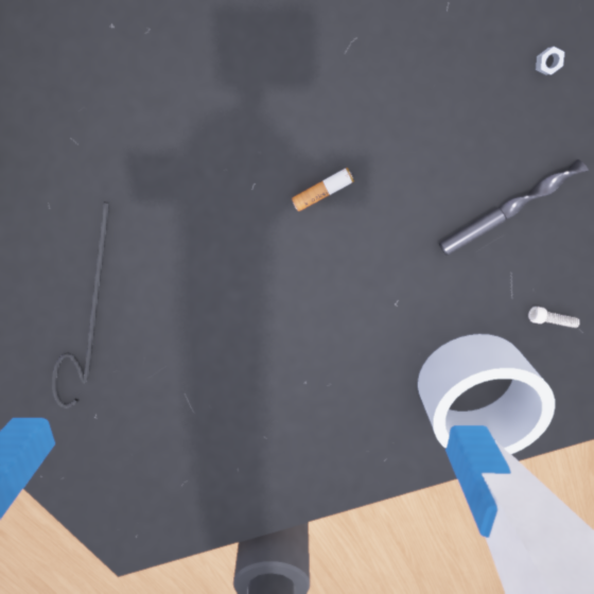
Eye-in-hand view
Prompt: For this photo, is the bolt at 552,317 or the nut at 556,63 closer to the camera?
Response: the nut

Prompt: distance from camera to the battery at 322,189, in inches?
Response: about 11.3 in

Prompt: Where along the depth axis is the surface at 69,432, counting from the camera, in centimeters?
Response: about 40.0 cm

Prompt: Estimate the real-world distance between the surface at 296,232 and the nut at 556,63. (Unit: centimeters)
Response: about 19.6 cm

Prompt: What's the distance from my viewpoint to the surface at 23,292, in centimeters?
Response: about 33.4 cm

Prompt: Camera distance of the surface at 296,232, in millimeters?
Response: about 312 mm

